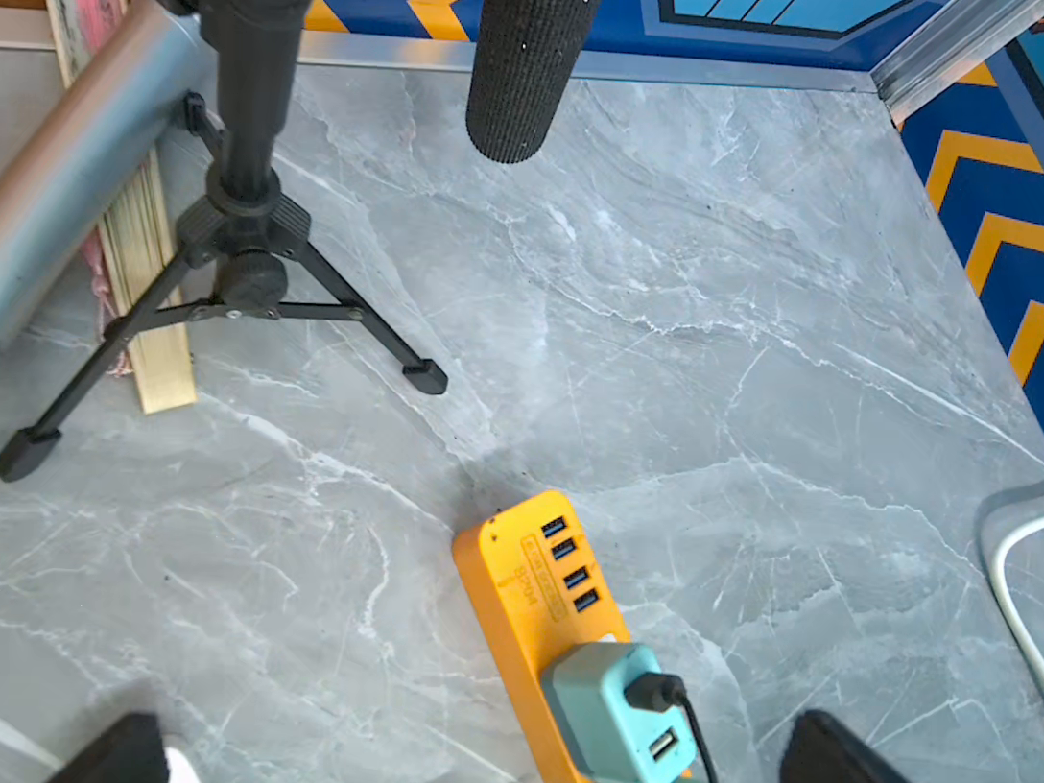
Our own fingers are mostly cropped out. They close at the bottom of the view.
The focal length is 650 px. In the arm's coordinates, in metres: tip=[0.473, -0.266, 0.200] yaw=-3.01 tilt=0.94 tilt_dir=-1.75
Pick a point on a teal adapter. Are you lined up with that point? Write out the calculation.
Teal adapter: pixel (630, 748)
Where the gripper would land, going straight down: (294, 706)
Error right in the picture: about 0.099 m
Error up in the picture: about -0.011 m
Picture right, in the arm's axes = (cos(yaw), sin(yaw)) = (cos(-3.01), sin(-3.01)) = (-0.991, -0.131)
Picture up, in the arm's axes = (-sin(yaw), cos(yaw)) = (0.131, -0.991)
Move = error right * picture right + error up * picture up = 0.099 * (-0.991, -0.131) + (-0.011) * (0.131, -0.991) = (-0.100, -0.002) m
New position = tip + move = (0.473, -0.266) + (-0.100, -0.002) = (0.373, -0.268) m
Length of the move = sqrt((-0.100)^2 + (-0.002)^2) = 0.100 m
Lined up (within 0.02 m)? 0.100 >= 0.02, so no
